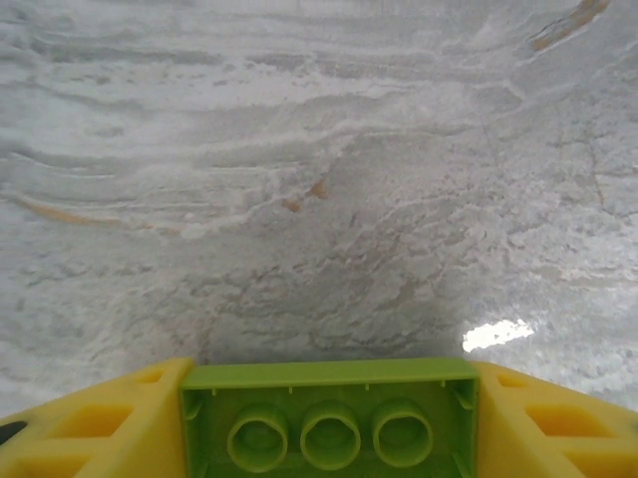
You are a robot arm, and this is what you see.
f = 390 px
**Question:** What's the 3D distance the spot at pixel <401, 386> to the lego at <329, 422>?
**Answer:** 1.8 cm

**Question:** depth from camera for the spot at pixel <85, 154>
**Answer:** 9.4 cm

**Question:** How far is the spot at pixel <620, 357> from where the picture was taken?
**Answer:** 10.7 cm

**Question:** At what distance from the camera does the lego at <329, 422> appear?
**Answer:** 8.5 cm

**Question:** the spot at pixel <80, 113> further than 4 cm from cam
**Answer:** yes

**Question:** If you stretched a string from the spot at pixel <620, 357> straight to the spot at pixel <80, 113>, how long would it be?
**Answer:** 15.5 cm

**Question:** From this vantage point, how far off is the spot at pixel <308, 200>?
**Answer:** 9.8 cm

